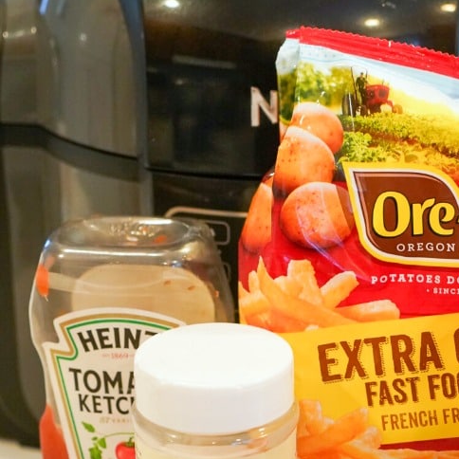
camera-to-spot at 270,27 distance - 82.1 centimetres
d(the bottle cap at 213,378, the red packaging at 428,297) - 10.8 centimetres
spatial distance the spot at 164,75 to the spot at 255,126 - 5.0 centimetres
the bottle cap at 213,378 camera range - 69.5 centimetres
